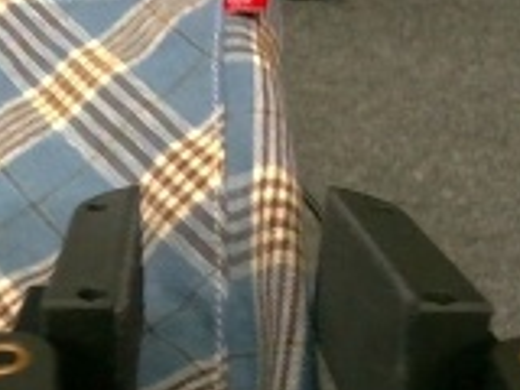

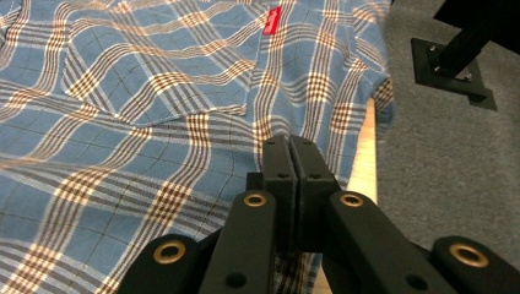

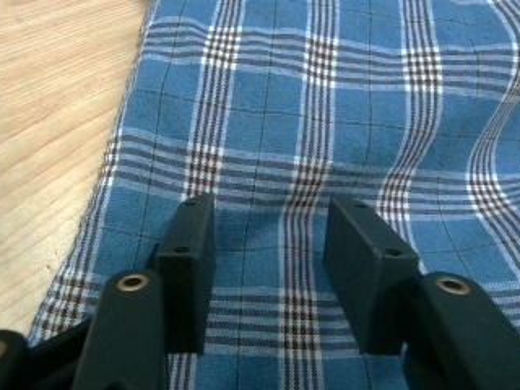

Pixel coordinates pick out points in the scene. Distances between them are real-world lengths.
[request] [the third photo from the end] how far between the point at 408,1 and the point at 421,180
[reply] 13.3 inches
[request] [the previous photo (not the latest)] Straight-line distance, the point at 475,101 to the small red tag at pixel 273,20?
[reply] 52.3 inches
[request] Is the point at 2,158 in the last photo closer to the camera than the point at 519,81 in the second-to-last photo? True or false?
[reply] true
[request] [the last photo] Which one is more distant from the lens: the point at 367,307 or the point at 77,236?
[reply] the point at 77,236
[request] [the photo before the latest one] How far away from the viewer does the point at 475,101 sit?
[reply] 45.0 inches
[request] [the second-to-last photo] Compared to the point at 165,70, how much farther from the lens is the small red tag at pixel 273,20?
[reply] 1.3 inches
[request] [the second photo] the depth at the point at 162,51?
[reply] 6.9 inches
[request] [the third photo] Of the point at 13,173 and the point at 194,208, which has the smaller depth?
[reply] the point at 194,208
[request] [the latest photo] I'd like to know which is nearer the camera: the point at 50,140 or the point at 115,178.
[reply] the point at 115,178
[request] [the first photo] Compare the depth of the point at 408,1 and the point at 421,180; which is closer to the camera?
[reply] the point at 421,180
